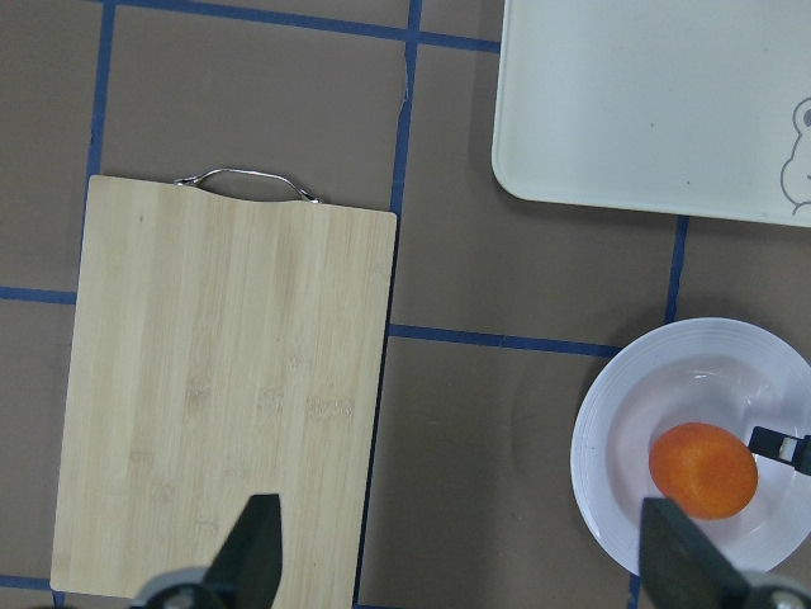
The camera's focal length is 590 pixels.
how far the round white plate located at (725,373) from gripper fingers
In millimeters, please. Answer: 413mm
500mm forward along the gripper axis — would that still leave it short of the orange located at (702,468)? Reply YES or NO. Answer: NO
sideways offset the orange located at (702,468) vs gripper
In millimeters, please. Answer: 207mm right
